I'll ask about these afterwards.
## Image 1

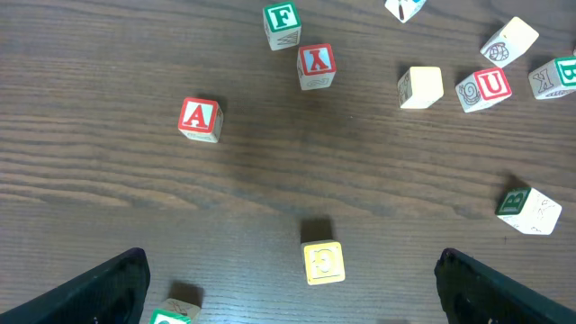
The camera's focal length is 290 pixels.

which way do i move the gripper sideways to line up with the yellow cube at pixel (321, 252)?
right
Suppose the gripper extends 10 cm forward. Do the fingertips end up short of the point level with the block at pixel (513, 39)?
yes
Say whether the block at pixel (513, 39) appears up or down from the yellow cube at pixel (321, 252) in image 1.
up
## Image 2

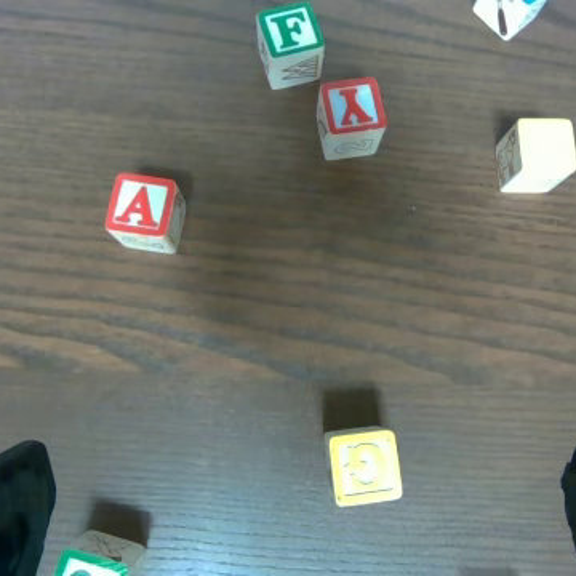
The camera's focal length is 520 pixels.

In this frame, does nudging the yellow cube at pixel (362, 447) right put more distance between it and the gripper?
yes
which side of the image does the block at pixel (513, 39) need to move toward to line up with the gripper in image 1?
left
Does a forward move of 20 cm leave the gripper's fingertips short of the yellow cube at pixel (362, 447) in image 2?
no
